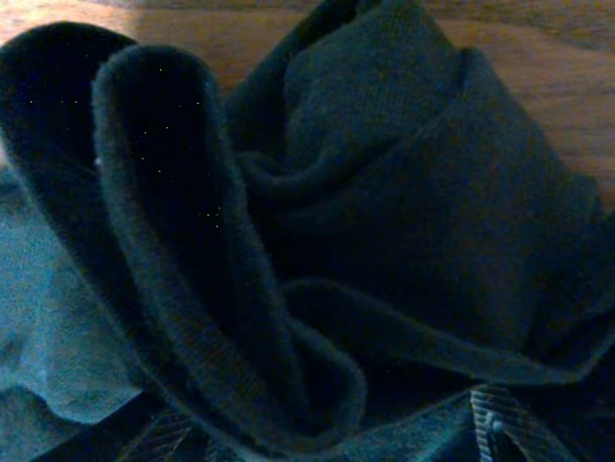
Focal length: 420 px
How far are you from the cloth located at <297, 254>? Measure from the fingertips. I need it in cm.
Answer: 3.9 cm
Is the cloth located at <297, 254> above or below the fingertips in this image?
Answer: above
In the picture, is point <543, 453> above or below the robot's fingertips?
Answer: below
